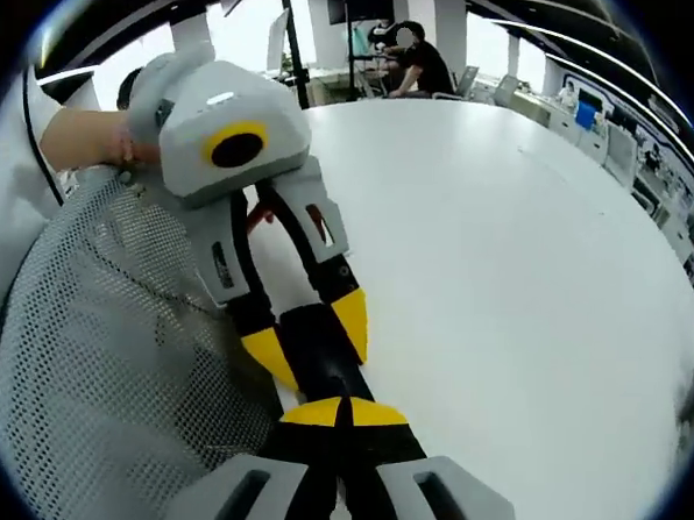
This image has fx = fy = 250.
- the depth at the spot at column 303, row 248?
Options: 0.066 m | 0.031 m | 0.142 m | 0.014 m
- 0.142 m
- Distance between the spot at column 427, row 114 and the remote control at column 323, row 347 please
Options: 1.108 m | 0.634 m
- 0.634 m
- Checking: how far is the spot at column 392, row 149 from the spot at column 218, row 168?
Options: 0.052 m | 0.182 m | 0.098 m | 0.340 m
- 0.340 m
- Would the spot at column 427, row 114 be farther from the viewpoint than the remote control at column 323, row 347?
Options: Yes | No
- Yes
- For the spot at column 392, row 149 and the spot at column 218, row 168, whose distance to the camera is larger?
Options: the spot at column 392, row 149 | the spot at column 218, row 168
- the spot at column 392, row 149
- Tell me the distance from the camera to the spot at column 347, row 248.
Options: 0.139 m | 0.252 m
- 0.139 m
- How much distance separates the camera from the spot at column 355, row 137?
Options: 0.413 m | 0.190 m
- 0.413 m
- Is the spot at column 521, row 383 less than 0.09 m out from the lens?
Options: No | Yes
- No
